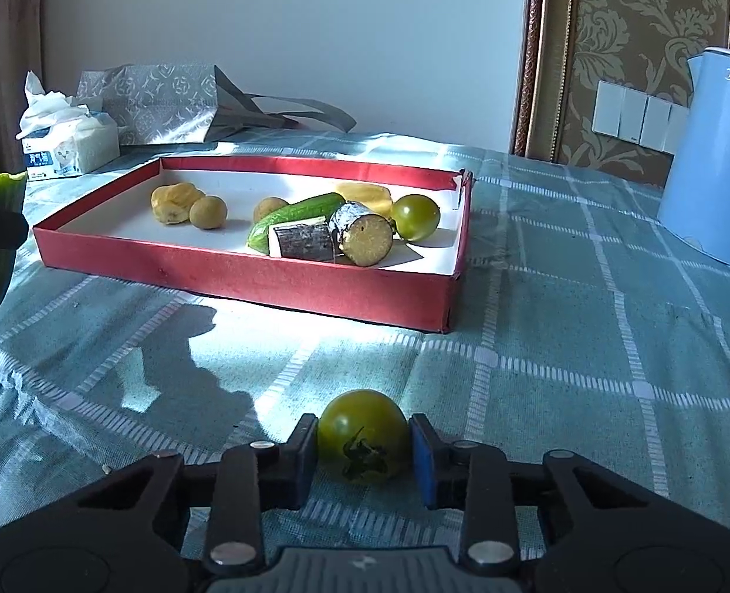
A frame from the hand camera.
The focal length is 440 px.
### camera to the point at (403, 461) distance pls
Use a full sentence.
The z-distance from the camera to the point at (403, 461) is 128 mm.

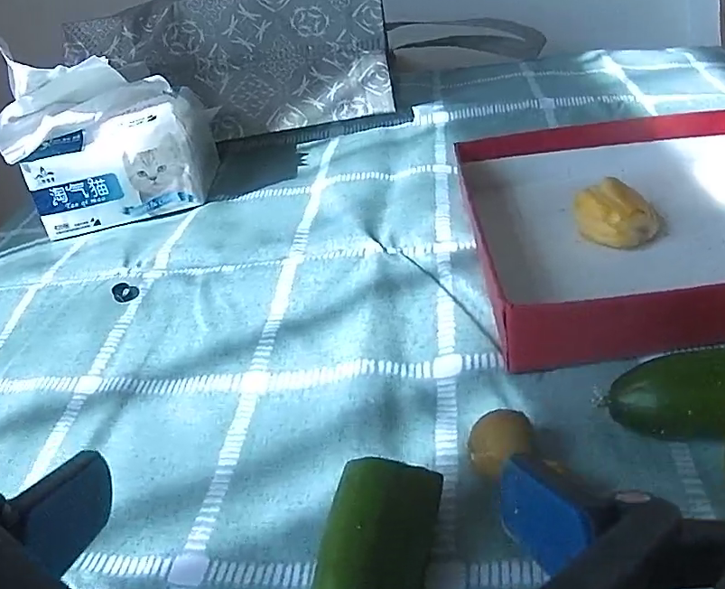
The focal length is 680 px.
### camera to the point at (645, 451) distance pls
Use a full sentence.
The z-distance from the camera to the point at (645, 451) is 226 mm.

